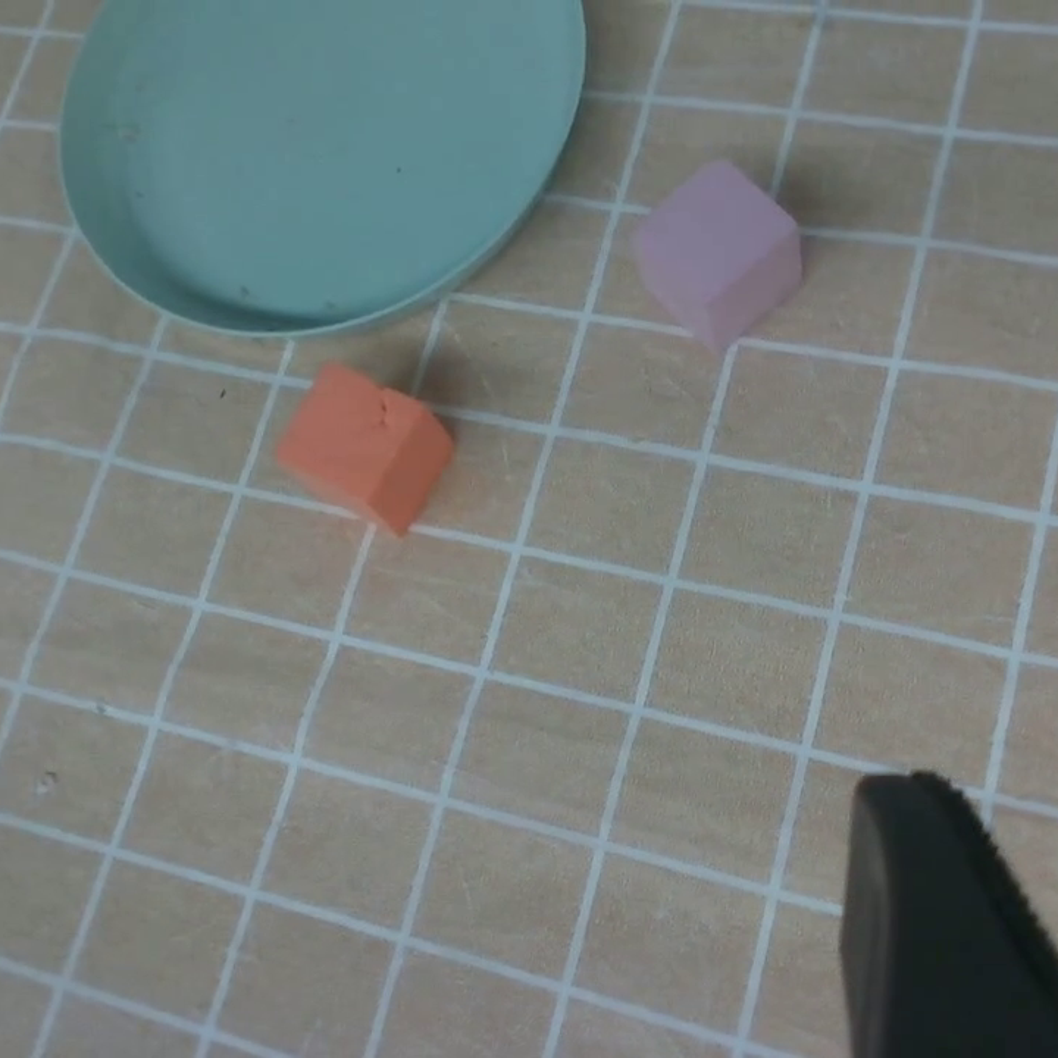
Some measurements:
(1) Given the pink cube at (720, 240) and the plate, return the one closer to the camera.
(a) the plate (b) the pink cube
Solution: b
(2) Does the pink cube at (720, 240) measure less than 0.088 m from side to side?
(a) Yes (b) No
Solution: a
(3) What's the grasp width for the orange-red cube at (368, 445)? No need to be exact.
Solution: 0.05 m
